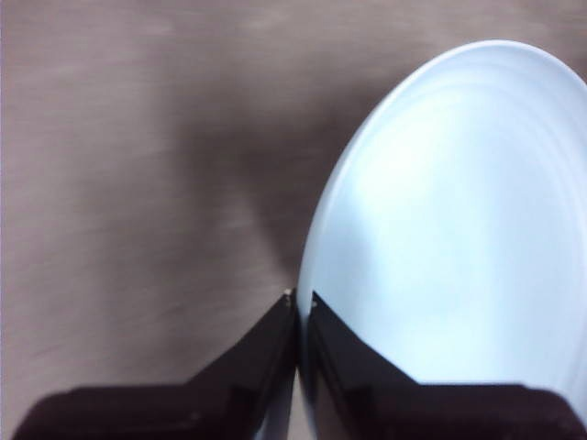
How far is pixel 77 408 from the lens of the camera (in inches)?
2.12

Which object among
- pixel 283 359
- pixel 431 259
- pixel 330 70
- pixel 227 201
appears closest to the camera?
pixel 283 359

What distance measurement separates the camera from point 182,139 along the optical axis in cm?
28.0

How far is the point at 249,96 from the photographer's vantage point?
0.290m

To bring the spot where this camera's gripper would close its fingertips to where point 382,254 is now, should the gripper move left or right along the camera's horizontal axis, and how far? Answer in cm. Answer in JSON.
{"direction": "right", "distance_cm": 3.1}

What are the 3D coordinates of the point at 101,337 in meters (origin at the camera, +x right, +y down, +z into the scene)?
(-0.119, 0.070, 0.250)

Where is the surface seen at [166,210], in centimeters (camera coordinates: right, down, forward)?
(-8.6, -0.7, 26.9)

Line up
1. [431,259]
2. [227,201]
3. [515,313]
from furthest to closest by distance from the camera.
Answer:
1. [227,201]
2. [515,313]
3. [431,259]

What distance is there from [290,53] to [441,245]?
0.627ft

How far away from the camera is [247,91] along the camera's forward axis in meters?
0.290

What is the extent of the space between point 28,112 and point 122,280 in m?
0.131

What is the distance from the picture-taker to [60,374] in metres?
0.244

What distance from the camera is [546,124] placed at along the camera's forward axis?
190mm

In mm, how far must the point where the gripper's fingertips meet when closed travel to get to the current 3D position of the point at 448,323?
82

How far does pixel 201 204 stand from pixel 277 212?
0.163 feet

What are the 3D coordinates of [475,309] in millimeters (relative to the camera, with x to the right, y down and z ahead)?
(78, 40, 187)

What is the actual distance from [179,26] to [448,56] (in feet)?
0.713

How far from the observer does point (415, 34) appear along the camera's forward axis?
1.013 feet

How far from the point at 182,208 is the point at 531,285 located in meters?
0.204

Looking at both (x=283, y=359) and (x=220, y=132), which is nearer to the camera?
(x=283, y=359)

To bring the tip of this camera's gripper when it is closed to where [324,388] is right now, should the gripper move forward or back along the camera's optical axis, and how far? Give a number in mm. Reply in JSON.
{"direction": "back", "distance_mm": 43}

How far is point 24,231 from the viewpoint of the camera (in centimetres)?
26.0

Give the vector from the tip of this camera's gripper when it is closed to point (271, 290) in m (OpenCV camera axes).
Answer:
(-0.018, 0.017, 0.129)

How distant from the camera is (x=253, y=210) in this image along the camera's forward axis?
10.71 inches

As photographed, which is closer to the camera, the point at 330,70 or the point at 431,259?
the point at 431,259

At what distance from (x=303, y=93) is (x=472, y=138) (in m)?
0.146
